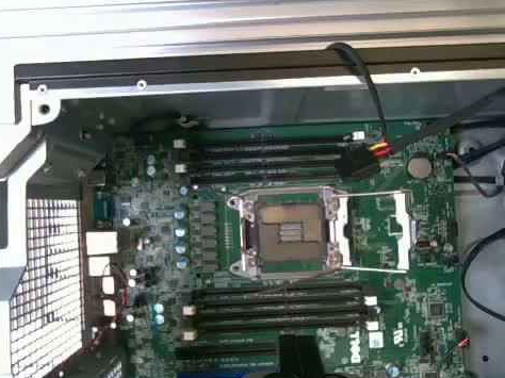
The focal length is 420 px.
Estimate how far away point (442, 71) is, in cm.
21.3
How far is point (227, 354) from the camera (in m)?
0.35
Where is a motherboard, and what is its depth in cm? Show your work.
Position in the image: (248, 246)
Edge pixels: (123, 269), (456, 253)
Span in the image = √((456 − 123)² + (269 − 253)²) = 333 px
Real span ≈ 28.5 cm
Distance from the camera = focal length × real span ÷ span in the image = 420 × 28.5 ÷ 333 = 35.9 cm
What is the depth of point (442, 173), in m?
0.36
